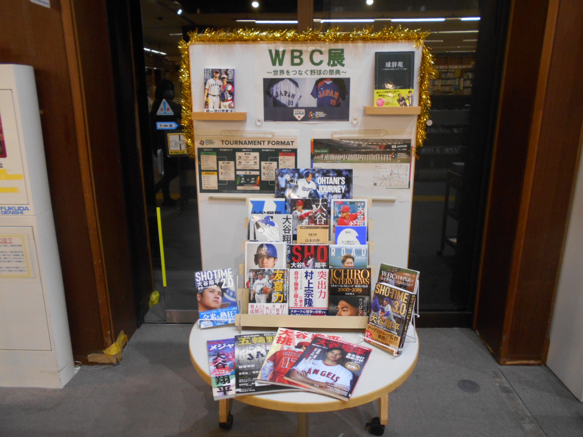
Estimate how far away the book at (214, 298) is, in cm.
148.6
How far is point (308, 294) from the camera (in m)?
1.42
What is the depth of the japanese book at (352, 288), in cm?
143.3
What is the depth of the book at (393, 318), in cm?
139.6
